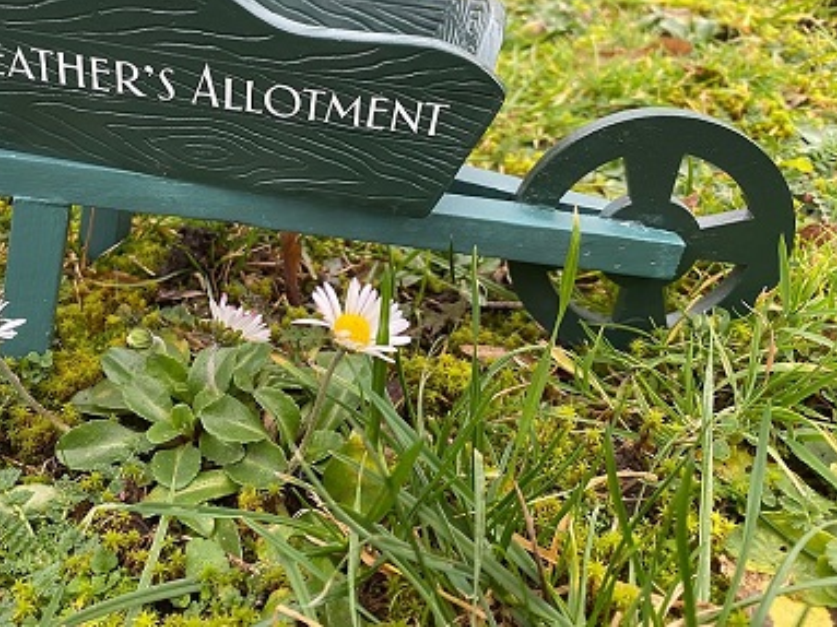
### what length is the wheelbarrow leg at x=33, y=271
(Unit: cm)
3.7 cm.

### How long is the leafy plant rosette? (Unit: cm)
6.6 cm.

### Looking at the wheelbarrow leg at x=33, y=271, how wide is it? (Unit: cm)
1.3 cm.

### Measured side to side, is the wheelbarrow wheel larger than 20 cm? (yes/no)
No.

